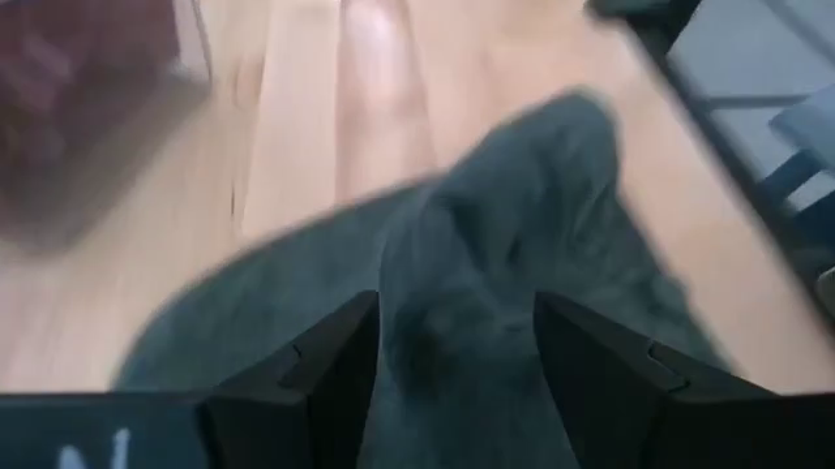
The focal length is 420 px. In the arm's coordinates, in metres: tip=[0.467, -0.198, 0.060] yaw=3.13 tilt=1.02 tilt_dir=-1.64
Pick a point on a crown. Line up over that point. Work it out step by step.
Crown: at (455, 261)
Spot straight below the gripper: (441, 373)
Offset right in the picture ≈ 0.007 m
Offset up in the picture ≈ 0.042 m
Picture right, in the arm's axes = (cos(yaw), sin(yaw)) = (cos(3.13), sin(3.13)) = (-1.000, 0.012)
Picture up, in the arm's axes = (-sin(yaw), cos(yaw)) = (-0.012, -1.000)
Move = offset right * picture right + offset up * picture up = 0.007 * (-1.000, 0.012) + 0.042 * (-0.012, -1.000) = (-0.008, -0.042) m
Target = tip + move = (0.467, -0.198) + (-0.008, -0.042) = (0.459, -0.240) m
Length of the move = sqrt((-0.008)^2 + (-0.042)^2) = 0.043 m
Lined up before the move (within 0.02 m)? 0.043 >= 0.02, so no
